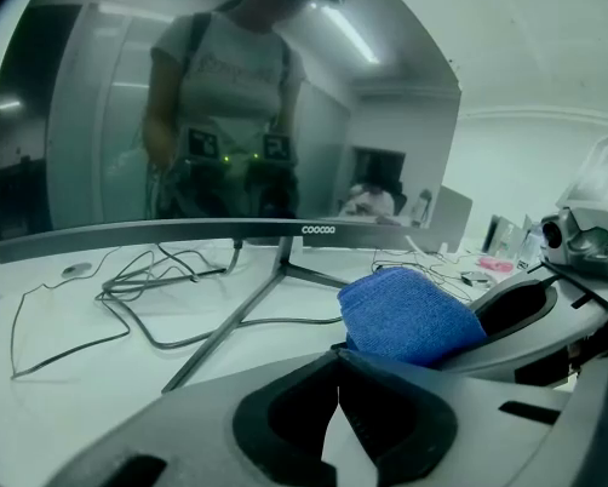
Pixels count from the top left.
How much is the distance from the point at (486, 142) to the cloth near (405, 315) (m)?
Roughly 3.76 meters.
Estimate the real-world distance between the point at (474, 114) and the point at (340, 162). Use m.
approx 3.84 meters
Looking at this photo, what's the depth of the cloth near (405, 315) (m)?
0.10 meters.
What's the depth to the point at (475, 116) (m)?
Close to 1.96 meters.
